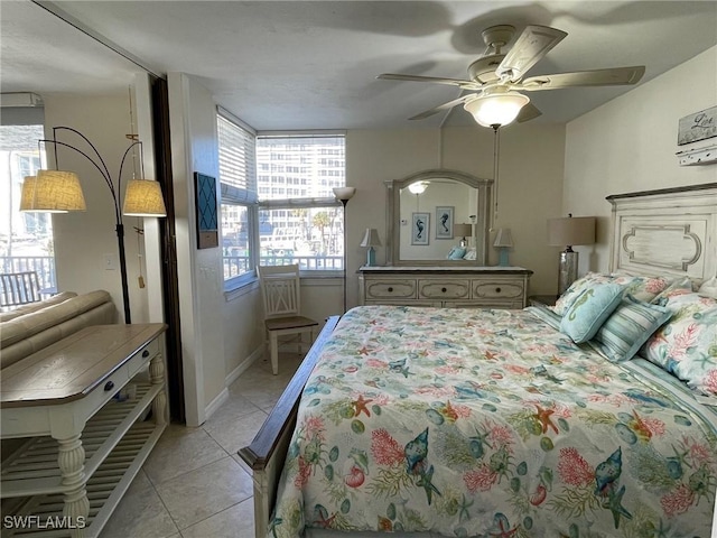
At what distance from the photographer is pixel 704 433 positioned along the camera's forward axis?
1270mm

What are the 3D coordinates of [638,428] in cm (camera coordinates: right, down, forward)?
(97, 55, 130)

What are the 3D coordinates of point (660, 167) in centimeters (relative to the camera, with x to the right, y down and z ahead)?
(211, -71, 261)

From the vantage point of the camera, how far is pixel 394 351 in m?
2.00

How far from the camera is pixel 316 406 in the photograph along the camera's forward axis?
143cm

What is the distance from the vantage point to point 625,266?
116 inches

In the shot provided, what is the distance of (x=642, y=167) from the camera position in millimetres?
2791

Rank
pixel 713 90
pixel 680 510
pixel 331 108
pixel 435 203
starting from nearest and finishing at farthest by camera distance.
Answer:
pixel 680 510, pixel 713 90, pixel 331 108, pixel 435 203

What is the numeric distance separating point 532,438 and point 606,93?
2929 mm

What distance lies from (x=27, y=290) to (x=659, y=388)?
2.66 meters

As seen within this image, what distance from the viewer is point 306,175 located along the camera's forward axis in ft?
14.0

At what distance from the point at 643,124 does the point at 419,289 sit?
222 centimetres

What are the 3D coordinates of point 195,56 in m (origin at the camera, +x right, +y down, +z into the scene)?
(-0.98, -1.28, 2.25)

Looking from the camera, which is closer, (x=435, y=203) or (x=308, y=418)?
(x=308, y=418)

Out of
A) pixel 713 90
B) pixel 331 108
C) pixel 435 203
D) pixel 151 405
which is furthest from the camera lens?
pixel 435 203

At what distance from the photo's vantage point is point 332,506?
133 centimetres

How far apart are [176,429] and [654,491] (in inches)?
108

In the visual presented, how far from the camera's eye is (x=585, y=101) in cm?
317

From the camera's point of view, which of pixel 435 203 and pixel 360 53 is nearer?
pixel 360 53

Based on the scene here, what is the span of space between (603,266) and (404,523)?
9.66 feet

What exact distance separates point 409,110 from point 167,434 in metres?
3.23

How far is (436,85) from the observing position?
274 centimetres

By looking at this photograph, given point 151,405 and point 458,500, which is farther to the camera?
point 151,405
